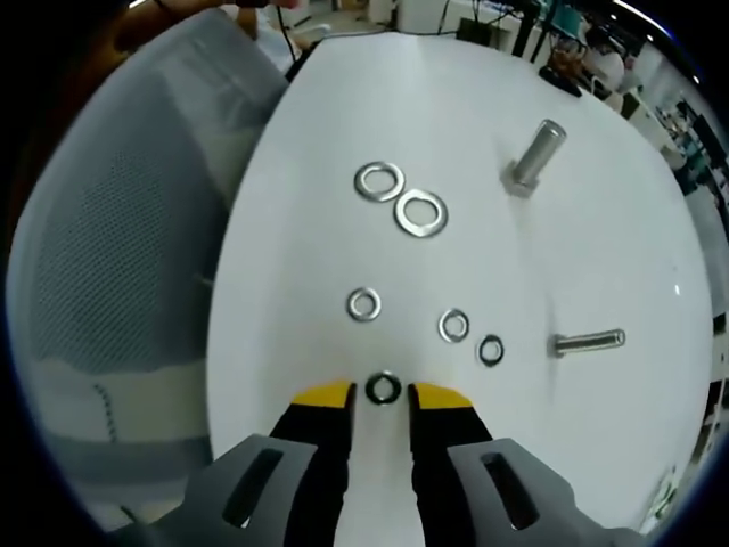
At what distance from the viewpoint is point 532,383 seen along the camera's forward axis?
11.6 cm

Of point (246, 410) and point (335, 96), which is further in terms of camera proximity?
point (335, 96)

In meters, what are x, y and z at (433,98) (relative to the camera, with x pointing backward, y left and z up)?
(-0.192, -0.062, 0.185)

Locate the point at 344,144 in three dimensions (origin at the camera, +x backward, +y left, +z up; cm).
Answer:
(-17.0, 2.2, 10.7)

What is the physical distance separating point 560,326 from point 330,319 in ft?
0.50

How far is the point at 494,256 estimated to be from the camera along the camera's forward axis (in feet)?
0.46

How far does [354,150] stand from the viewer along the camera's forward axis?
167mm

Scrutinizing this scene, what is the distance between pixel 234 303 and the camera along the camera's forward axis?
134 millimetres

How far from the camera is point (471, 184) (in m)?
0.16

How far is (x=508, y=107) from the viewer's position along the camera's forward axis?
0.20m

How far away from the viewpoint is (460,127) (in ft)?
0.58

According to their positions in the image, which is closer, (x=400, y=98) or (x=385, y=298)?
(x=385, y=298)

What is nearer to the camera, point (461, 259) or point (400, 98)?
point (461, 259)

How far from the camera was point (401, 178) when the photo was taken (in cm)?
15.7

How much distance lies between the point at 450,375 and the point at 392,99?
241mm

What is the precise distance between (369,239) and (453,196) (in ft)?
0.22

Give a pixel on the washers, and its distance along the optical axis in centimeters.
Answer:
(419, 213), 14.9 centimeters

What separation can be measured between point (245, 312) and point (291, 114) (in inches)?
7.45
